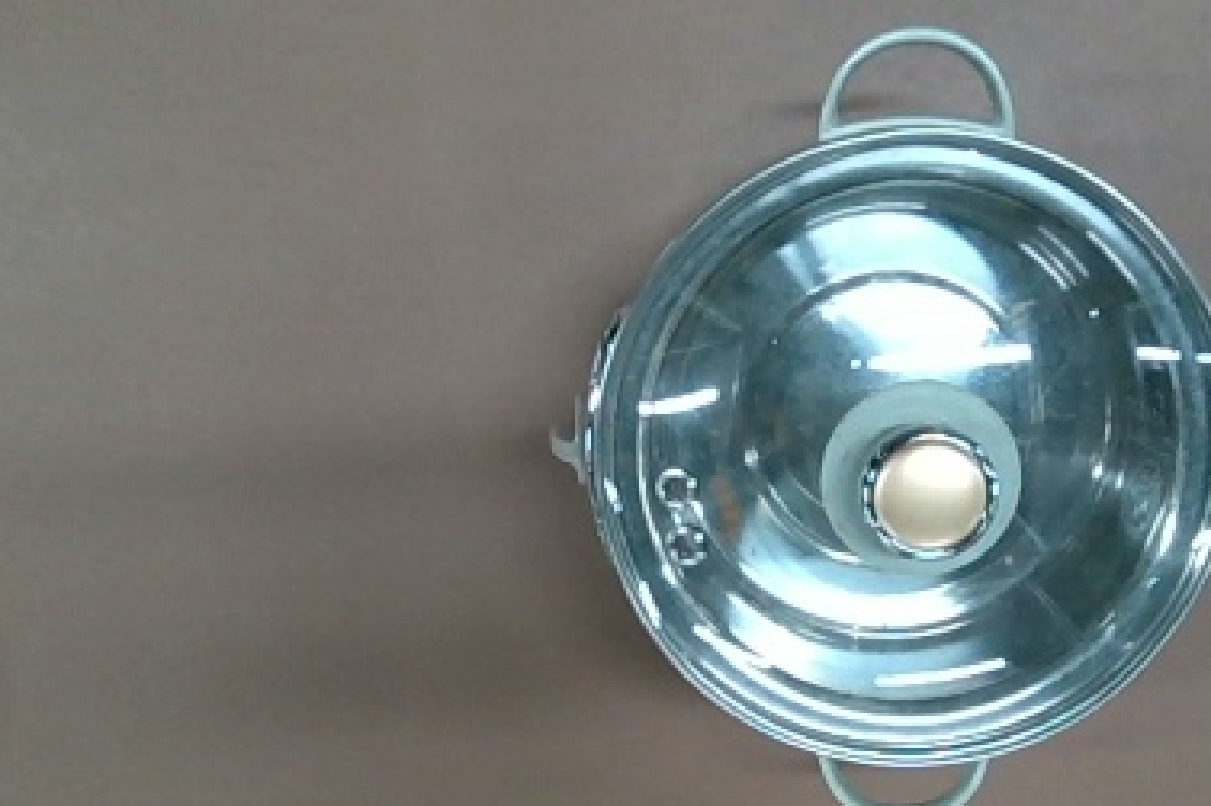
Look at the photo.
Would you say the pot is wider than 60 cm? no
